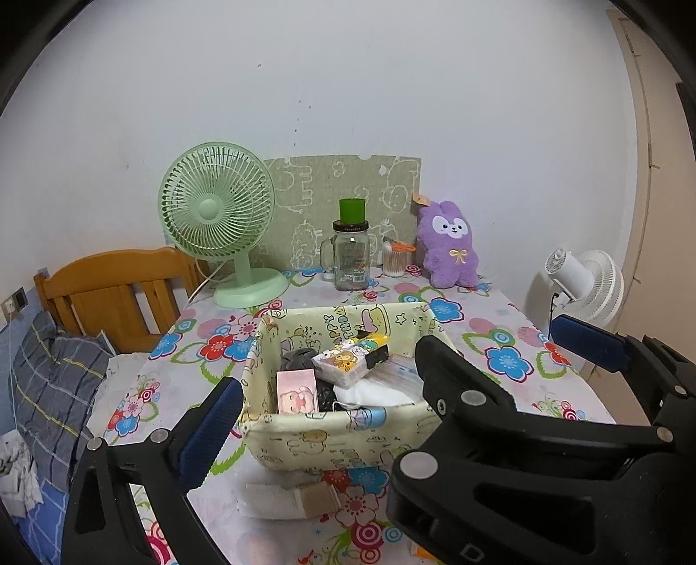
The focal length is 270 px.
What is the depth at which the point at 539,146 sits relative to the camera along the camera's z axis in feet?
1.794

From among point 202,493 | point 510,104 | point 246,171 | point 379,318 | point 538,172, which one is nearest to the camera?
point 202,493

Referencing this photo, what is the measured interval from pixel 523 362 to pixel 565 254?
45.8 centimetres

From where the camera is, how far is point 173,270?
60.2cm

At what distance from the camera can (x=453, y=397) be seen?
0.072m

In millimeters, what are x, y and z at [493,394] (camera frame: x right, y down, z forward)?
(40, 26, 65)

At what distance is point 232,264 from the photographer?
64.9cm

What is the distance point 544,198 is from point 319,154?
687mm

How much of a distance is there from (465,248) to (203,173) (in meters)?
0.545

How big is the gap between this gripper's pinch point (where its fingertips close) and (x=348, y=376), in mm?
119

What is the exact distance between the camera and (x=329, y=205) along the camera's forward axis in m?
0.615

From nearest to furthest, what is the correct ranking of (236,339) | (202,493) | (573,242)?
(202,493), (236,339), (573,242)

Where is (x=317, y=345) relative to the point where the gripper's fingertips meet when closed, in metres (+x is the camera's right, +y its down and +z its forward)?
(-0.040, 0.016, 0.190)

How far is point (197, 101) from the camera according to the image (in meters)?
0.433

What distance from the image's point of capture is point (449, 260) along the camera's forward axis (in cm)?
55.1

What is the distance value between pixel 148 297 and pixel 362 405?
0.740 meters

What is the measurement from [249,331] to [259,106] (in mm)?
511

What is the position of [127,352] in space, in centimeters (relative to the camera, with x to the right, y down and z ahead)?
(-81.3, 17.6, 71.0)

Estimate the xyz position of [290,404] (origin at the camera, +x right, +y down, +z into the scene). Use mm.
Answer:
(-58, 97, 241)

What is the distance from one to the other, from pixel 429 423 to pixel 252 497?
17.5 centimetres

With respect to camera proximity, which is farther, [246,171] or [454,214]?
[454,214]

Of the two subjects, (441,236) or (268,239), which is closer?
(441,236)

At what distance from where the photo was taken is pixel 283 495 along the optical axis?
191 millimetres

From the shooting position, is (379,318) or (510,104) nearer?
(379,318)

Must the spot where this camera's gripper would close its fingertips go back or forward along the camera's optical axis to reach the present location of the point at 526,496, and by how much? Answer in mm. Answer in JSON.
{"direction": "back", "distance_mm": 95}

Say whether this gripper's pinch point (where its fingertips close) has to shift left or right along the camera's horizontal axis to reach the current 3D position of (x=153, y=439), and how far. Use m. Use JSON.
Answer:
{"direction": "left", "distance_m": 0.065}

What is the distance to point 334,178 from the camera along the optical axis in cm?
58.5
